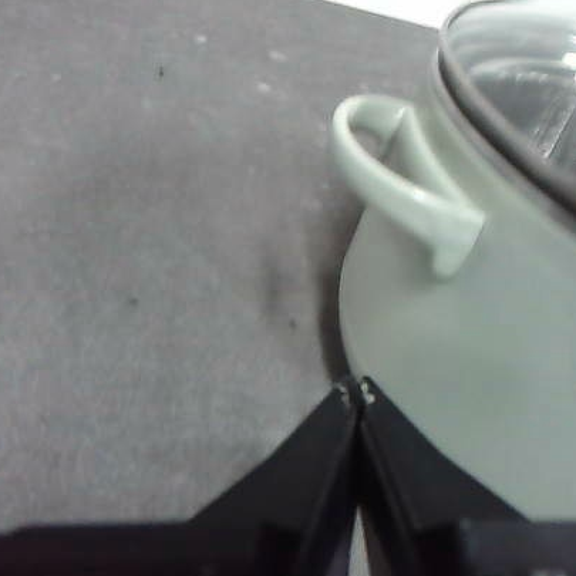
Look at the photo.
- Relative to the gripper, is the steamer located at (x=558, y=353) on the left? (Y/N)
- N
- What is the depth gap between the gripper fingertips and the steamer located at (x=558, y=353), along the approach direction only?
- That'd be 5.1 centimeters.
